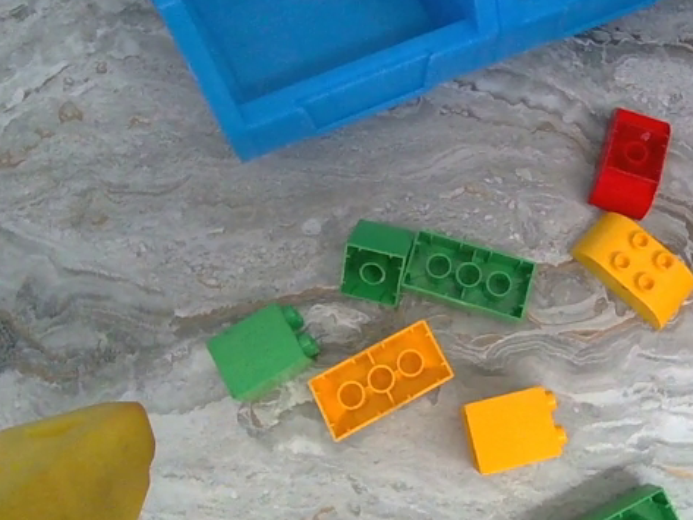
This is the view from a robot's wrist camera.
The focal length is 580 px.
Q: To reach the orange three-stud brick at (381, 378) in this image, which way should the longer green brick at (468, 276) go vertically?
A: down
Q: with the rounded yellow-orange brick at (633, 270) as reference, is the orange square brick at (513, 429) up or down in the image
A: down
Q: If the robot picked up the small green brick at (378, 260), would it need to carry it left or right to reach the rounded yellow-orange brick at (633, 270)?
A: right
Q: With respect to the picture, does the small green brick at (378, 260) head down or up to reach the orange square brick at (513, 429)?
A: down
